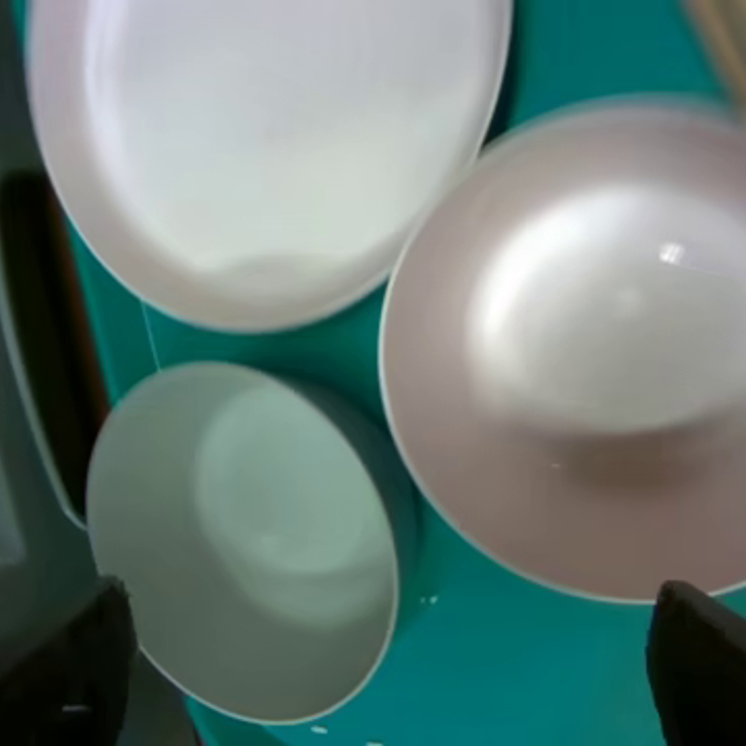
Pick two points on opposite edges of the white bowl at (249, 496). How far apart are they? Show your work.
Physical size ≈ 11.3 cm
Edge pixels: (87, 504), (399, 582)
Size in the image = sqrt((399 - 87)^2 + (582 - 504)^2) = 322 px
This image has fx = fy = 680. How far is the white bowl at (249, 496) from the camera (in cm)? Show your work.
Depth = focal length * physical size / size in the image = 680 * 11.3 / 322 = 23.9 cm
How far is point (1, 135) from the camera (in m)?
0.269
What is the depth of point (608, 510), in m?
0.194
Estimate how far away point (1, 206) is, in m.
0.267
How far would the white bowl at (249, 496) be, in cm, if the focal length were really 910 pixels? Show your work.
Depth = focal length * physical size / size in the image = 910 * 11.3 / 322 = 31.9 cm
